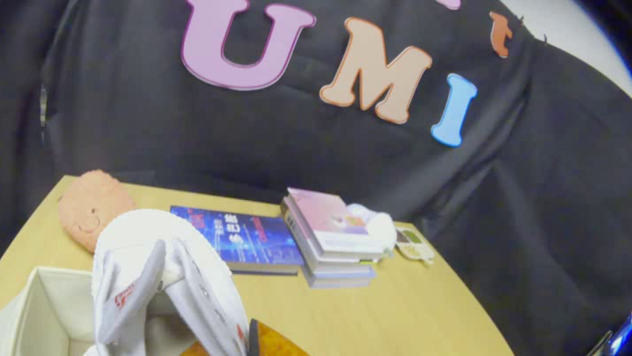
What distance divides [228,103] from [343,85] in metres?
0.33

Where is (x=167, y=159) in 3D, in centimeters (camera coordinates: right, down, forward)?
(-39.6, -6.9, 71.1)

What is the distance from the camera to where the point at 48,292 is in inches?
6.33

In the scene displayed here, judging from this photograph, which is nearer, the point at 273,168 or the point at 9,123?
the point at 9,123

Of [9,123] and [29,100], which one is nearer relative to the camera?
[9,123]

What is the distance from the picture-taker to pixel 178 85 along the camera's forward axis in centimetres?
63.9

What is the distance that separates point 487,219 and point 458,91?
0.60 m

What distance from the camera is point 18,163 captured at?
425 mm

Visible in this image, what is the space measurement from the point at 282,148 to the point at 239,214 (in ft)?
1.01

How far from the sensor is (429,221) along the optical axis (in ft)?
3.78

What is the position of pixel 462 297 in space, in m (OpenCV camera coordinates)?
(0.449, 0.361, 0.693)

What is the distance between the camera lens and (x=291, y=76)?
73.4 centimetres

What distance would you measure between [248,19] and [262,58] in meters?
0.13

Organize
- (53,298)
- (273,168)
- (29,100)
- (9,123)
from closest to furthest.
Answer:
(53,298)
(9,123)
(29,100)
(273,168)

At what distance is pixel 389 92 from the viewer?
85.8 centimetres

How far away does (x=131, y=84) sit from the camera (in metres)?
0.58

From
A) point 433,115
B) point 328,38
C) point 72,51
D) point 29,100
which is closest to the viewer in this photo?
point 29,100

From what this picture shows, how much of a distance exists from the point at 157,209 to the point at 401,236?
700 millimetres

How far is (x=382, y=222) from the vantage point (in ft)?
2.20

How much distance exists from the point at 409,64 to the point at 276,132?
502mm

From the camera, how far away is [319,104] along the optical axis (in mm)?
799

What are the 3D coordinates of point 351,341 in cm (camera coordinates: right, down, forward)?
(7.7, 30.8, 41.5)
